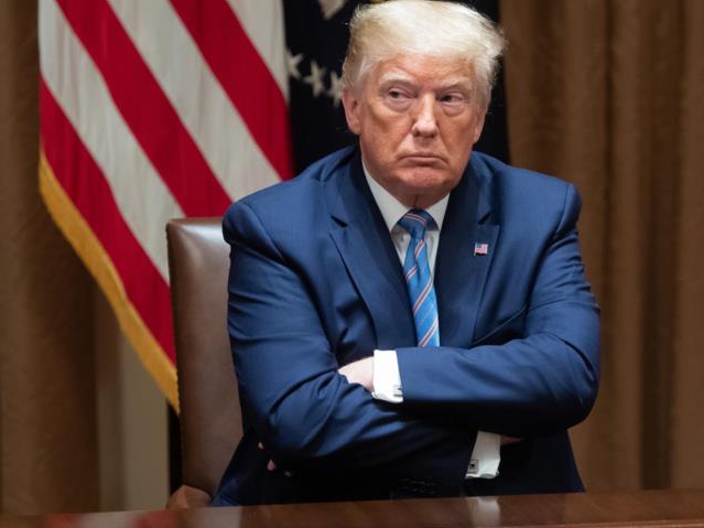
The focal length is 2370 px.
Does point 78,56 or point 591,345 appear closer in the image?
point 591,345

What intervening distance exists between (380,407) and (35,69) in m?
2.93

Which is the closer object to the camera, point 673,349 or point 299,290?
point 299,290

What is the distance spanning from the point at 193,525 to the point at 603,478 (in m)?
4.27

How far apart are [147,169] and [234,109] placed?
296 mm

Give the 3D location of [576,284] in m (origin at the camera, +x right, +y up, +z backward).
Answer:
(0.46, -0.04, -4.84)

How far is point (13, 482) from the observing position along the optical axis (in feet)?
23.4

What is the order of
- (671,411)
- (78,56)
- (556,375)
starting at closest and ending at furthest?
(556,375) → (78,56) → (671,411)

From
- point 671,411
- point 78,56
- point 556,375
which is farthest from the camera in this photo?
point 671,411

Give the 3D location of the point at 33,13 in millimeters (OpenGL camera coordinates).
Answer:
(-920, 723, -6860)

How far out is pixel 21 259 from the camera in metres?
6.93

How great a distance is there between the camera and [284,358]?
4403 millimetres

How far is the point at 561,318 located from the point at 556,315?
0.05 feet

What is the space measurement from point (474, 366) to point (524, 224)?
2.16 ft

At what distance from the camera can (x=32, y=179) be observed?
6.95 metres

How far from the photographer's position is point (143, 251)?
6.44m

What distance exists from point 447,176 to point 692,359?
285 centimetres

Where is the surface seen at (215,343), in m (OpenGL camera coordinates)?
(-0.29, -0.17, -5.00)

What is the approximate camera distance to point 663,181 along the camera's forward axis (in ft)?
24.4

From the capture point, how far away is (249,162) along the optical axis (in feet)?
21.5

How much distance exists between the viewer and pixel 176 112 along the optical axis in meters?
6.48

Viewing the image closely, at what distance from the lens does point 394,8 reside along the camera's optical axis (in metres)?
4.77
